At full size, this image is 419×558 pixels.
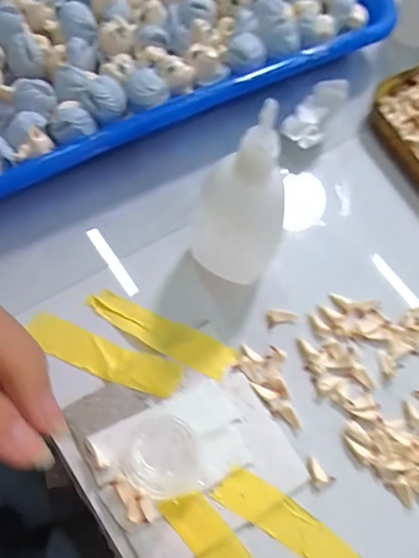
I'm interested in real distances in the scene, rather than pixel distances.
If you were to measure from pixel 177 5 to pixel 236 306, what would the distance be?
19.4 centimetres

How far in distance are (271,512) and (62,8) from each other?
317mm

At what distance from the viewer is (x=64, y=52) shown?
0.276 m

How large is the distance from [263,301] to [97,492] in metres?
0.134

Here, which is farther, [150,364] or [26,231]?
[26,231]

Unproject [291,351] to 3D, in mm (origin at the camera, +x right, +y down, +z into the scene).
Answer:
(44, 44, 222)

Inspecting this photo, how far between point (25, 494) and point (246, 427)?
7.96 inches

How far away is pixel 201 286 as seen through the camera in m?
0.237

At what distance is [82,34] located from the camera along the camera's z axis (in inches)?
11.28

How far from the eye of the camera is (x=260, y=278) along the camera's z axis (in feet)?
0.781

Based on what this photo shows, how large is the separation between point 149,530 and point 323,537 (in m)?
0.083

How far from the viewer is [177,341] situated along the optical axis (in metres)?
0.215

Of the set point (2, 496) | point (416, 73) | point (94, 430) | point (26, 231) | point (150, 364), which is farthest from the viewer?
point (416, 73)

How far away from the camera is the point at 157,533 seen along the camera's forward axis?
0.536 feet

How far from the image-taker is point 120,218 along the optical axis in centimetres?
25.5

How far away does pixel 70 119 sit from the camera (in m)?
0.245

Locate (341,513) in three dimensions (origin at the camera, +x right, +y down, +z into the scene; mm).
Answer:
(64, 116, 179)

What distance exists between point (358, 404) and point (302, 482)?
51 mm

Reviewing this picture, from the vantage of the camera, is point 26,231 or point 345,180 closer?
point 26,231

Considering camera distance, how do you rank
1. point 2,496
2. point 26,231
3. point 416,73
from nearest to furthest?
1. point 26,231
2. point 2,496
3. point 416,73

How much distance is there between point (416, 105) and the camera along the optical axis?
301 mm

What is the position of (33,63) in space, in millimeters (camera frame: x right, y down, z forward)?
(-103, -113, 270)
